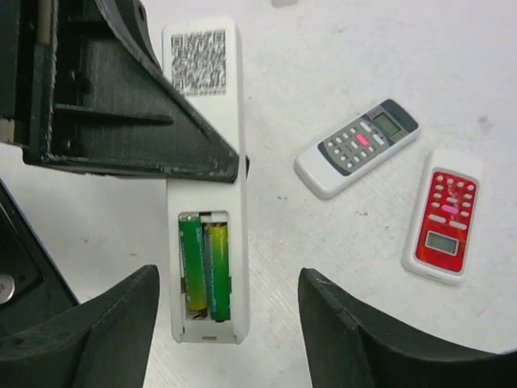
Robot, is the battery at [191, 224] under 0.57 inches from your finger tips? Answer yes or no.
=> No
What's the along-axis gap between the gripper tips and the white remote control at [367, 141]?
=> 9.0 inches
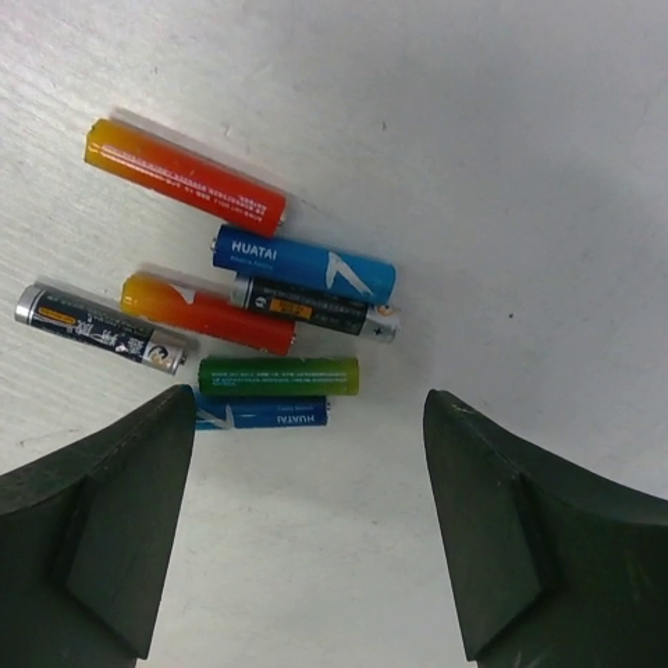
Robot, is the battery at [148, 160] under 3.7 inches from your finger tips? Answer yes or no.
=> Yes
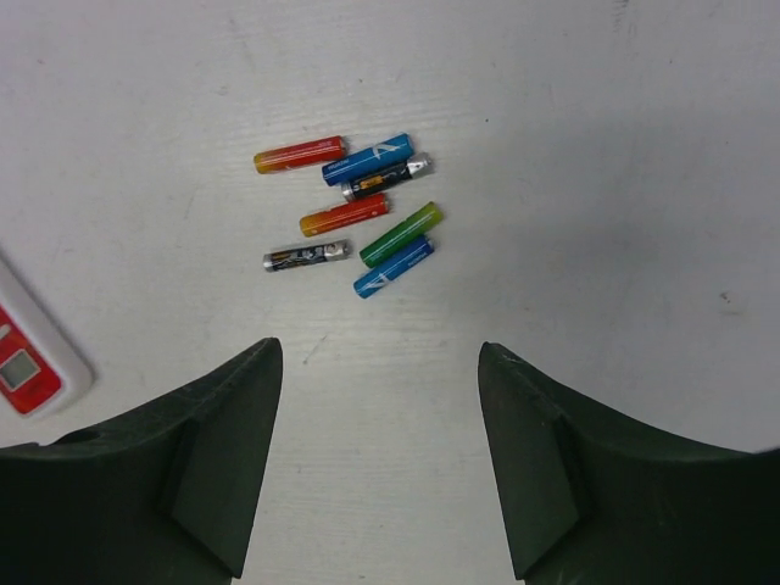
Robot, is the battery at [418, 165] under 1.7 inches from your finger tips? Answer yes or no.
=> No
